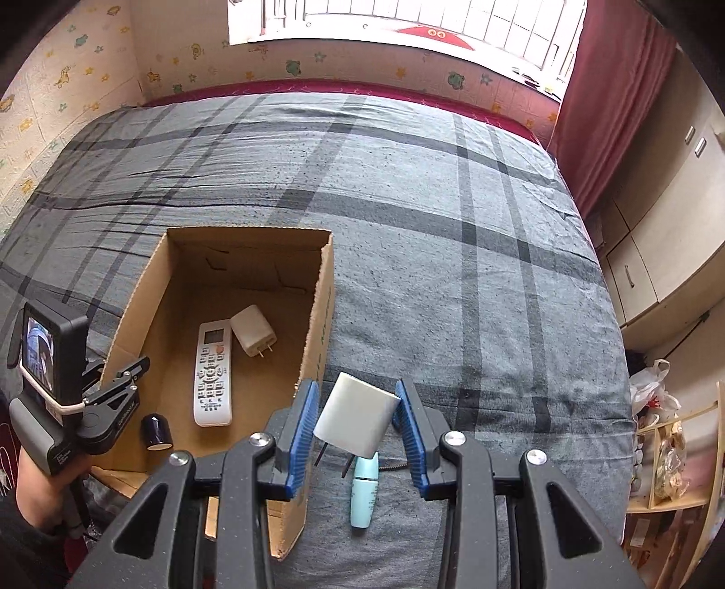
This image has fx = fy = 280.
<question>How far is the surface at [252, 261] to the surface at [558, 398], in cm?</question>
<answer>45.8 cm.</answer>
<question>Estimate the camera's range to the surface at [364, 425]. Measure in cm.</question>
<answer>10.6 cm.</answer>
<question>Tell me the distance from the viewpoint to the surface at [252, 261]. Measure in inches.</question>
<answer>12.6 in.</answer>
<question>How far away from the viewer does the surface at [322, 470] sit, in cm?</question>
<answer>26.5 cm.</answer>
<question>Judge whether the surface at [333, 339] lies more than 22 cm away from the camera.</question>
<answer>Yes.</answer>
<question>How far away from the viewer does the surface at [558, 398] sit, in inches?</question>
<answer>12.3 in.</answer>
